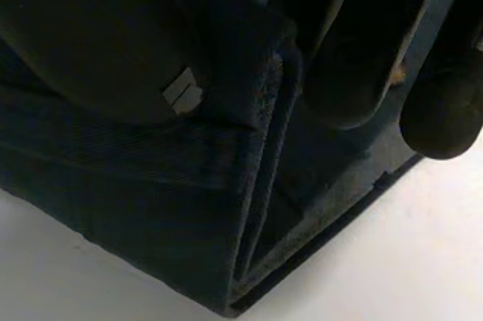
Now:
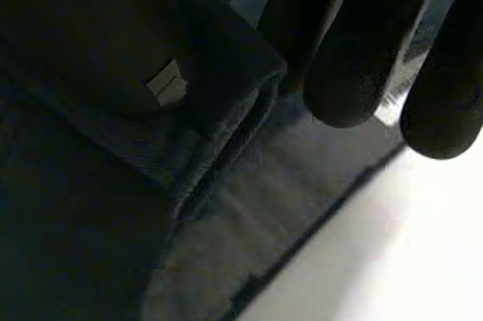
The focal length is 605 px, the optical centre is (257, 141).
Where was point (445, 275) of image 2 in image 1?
out of view
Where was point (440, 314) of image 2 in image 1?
out of view
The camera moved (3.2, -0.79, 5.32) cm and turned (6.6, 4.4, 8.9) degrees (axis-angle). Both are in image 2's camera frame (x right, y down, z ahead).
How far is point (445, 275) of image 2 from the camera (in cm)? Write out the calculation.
Match in image 1: out of view, so can't triangulate
Estimated depth ~ 19.3 cm
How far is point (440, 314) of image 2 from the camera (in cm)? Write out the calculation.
Match in image 1: out of view, so can't triangulate
Estimated depth ~ 18.2 cm
